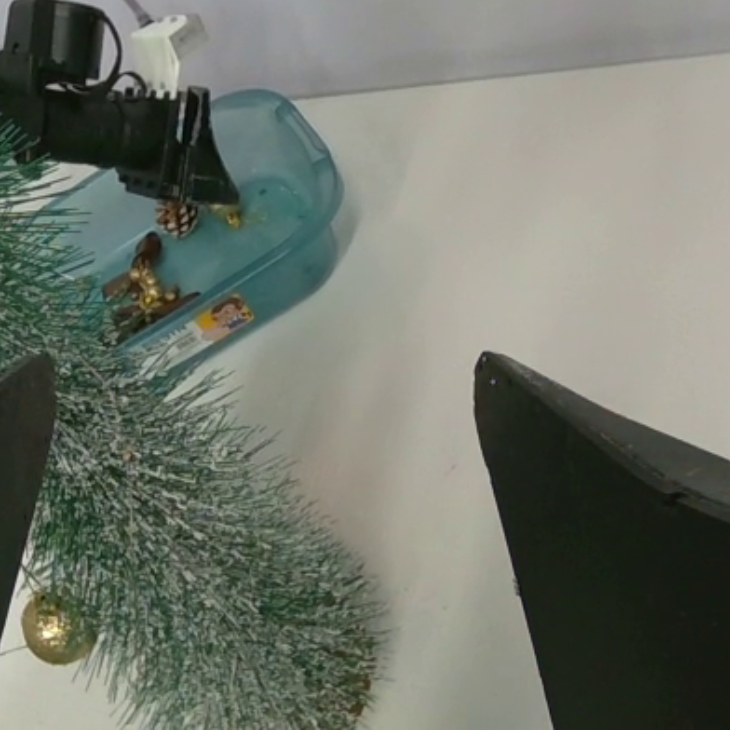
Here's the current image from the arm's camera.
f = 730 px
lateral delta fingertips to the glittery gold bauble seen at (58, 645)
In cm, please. I need to move sideways to line up with the glittery gold bauble seen at (58, 645), and the move is 9.7 cm left.
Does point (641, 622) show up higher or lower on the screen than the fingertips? Point (641, 622) is lower in the shot.
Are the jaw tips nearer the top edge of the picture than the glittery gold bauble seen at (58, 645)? Yes.
